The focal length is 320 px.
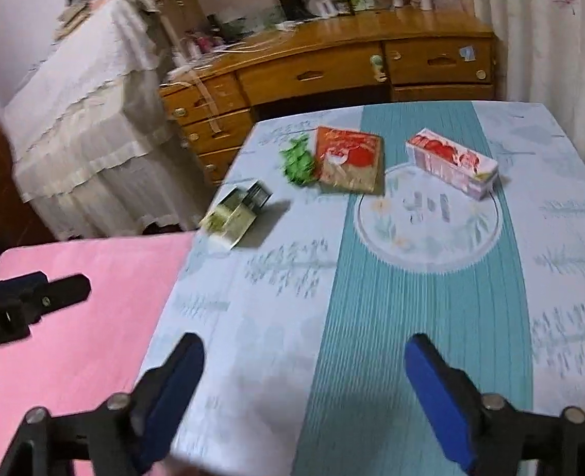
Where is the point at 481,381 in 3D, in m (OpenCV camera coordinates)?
(0.178, 0.134, 0.237)

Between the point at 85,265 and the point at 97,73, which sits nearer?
the point at 85,265

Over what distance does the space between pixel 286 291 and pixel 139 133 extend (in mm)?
1073

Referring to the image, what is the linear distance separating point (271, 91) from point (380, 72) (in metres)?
0.356

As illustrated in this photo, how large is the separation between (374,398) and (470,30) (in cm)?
94.4

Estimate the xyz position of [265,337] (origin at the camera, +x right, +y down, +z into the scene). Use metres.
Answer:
(-0.031, 0.112, 0.346)

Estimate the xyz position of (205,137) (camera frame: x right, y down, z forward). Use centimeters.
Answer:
(-34.3, -39.7, 117.6)

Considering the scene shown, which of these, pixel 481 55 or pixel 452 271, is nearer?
pixel 452 271

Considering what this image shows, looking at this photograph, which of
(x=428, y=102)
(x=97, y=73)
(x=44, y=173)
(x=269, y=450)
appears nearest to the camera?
(x=269, y=450)

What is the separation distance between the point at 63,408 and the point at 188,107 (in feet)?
3.430

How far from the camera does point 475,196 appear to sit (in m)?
0.367

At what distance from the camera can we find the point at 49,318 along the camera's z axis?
72.2 centimetres

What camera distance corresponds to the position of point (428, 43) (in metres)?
0.715

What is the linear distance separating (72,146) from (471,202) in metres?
1.595

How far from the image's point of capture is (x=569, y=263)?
267 mm

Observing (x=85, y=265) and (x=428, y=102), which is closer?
(x=428, y=102)

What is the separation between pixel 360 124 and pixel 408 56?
43.1cm

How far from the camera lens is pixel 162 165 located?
1235 millimetres

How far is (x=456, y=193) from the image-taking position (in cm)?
38.8

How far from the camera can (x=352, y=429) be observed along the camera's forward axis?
25.3cm

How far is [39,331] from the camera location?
2.314 feet

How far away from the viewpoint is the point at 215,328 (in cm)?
37.4

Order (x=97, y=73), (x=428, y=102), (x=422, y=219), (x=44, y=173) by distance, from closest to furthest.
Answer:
(x=422, y=219)
(x=428, y=102)
(x=97, y=73)
(x=44, y=173)
